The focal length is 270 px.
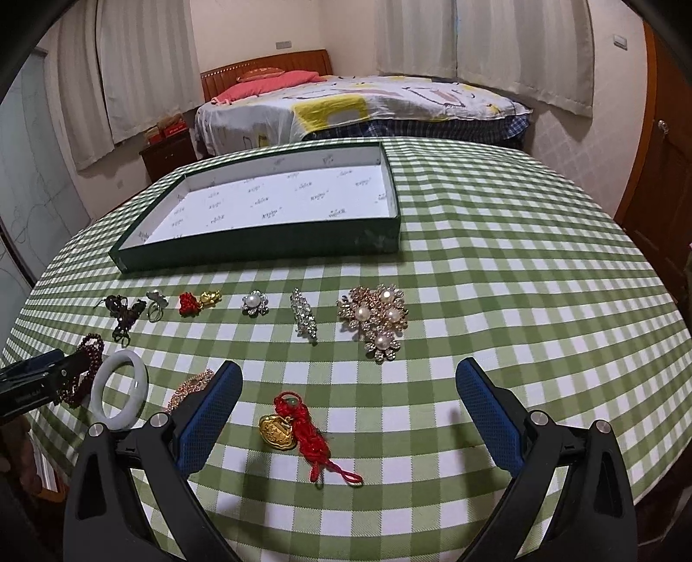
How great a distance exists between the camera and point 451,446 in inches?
4.49

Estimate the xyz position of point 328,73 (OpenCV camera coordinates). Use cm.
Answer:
(-23.3, -236.6, 217.6)

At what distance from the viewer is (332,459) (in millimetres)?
116

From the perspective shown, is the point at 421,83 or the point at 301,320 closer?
the point at 301,320

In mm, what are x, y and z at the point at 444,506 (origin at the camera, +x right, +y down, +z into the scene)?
(47, 106, 92)

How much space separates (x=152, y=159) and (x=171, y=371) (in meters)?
2.30

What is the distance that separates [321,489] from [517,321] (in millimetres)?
164

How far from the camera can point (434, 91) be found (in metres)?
0.88

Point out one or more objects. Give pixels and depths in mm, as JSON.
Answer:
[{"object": "tray", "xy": [260, 251], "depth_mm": 221}, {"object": "checked tabletop", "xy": [497, 242], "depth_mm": 223}, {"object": "gold charm", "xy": [299, 429], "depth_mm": 120}]

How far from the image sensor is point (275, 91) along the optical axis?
5.211ft

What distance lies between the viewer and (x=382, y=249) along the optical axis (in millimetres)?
217

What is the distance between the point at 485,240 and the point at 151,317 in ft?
1.05

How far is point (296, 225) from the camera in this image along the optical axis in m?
0.20

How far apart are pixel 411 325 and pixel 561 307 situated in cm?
13.1

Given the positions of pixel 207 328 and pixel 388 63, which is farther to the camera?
pixel 388 63

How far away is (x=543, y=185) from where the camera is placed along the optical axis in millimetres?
314

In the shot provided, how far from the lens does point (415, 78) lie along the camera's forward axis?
1.41 meters

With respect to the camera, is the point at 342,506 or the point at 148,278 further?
the point at 148,278
